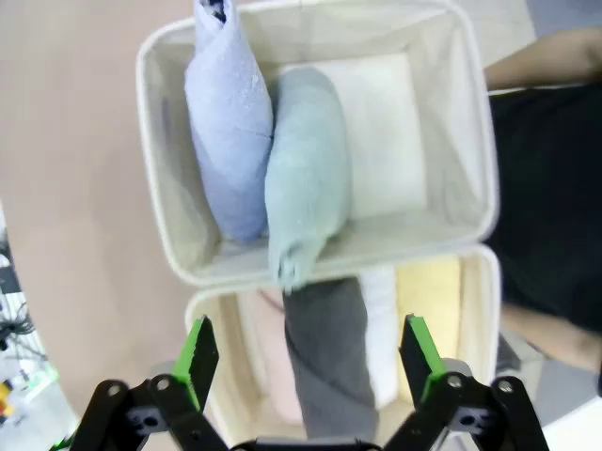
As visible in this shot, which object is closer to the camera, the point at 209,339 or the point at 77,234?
the point at 209,339

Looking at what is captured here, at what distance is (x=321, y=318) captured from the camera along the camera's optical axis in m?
0.282

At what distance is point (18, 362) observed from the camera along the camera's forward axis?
0.571m

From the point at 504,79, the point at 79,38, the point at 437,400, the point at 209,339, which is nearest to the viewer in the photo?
the point at 437,400

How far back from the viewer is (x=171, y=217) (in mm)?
272

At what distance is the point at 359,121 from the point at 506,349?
1122 millimetres

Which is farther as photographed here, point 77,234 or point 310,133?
point 77,234

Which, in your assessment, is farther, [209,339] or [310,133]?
[310,133]

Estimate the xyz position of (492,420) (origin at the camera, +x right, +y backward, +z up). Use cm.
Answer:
(5.7, -8.0, -5.6)

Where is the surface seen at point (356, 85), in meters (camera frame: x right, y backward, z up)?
(0.063, -0.365, 0.171)

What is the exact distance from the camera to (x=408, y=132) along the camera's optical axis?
0.376 meters

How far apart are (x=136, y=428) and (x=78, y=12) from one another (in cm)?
52.4

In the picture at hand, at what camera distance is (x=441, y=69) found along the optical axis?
28.8 centimetres

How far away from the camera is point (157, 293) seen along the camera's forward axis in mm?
416

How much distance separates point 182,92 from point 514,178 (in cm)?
37.3

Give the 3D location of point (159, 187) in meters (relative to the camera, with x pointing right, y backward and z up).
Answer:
(-0.113, -0.254, 0.037)

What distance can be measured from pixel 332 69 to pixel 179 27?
0.629 ft

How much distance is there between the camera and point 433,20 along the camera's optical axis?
9.92 inches

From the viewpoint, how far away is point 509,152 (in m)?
0.350

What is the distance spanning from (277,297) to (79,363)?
376mm

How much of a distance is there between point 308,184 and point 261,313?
0.536 ft

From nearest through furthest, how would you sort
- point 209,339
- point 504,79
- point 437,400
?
point 437,400 → point 209,339 → point 504,79

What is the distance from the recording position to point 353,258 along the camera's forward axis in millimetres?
268
